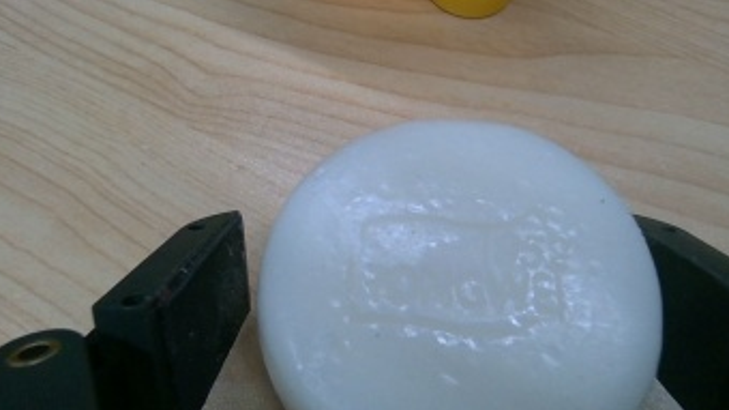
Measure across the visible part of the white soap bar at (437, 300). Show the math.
Real size ≈ 5.6 cm
Edge pixels: (260, 300), (659, 300)
Apparent size = 659 - 260 = 399 px
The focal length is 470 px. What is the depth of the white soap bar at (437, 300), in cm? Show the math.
Depth = focal length * real size / apparent size = 470 * 5.6 / 399 = 6.6 cm
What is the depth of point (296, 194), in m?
0.071
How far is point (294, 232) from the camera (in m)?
0.068
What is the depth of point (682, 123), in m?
0.127
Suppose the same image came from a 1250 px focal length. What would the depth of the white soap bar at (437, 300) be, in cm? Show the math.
Depth = focal length * real size / apparent size = 1250 * 5.6 / 399 = 17.5 cm
